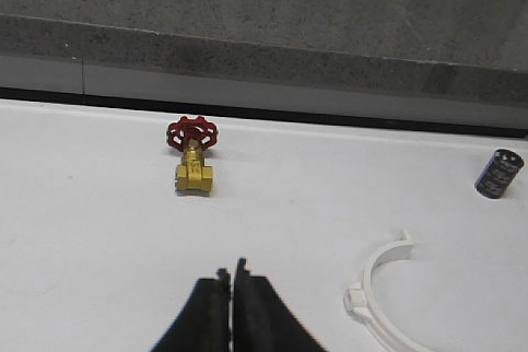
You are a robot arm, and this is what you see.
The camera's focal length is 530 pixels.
Q: Give me a length estimate for the black cylinder.
(A) 11 centimeters (B) 3 centimeters (C) 5 centimeters
A: C
Q: Verify: width of the black cylinder > 1 centimeter?
(A) No (B) Yes
A: B
Q: What distance is the black cylinder from the camera at?
(A) 80 centimeters (B) 55 centimeters
A: B
